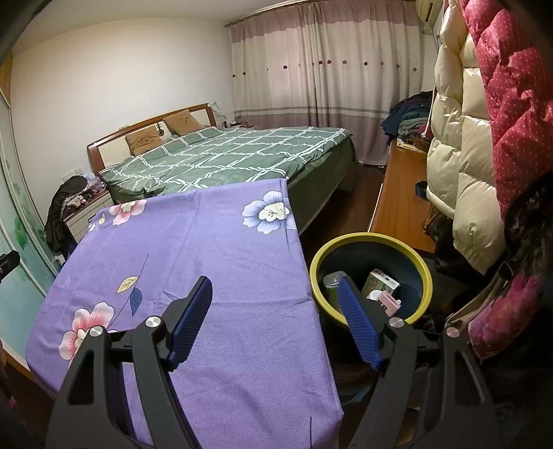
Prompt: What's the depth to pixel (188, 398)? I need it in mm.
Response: 159 millimetres or so.

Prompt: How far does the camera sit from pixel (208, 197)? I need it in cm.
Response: 51.8 centimetres, roughly.

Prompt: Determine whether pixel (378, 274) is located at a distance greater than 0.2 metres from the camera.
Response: yes

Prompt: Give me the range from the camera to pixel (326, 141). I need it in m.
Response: Close to 1.602 metres.

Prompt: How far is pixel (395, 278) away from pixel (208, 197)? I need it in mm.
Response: Close to 492 millimetres.

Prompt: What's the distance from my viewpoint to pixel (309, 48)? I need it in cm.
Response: Close to 215.5 centimetres.

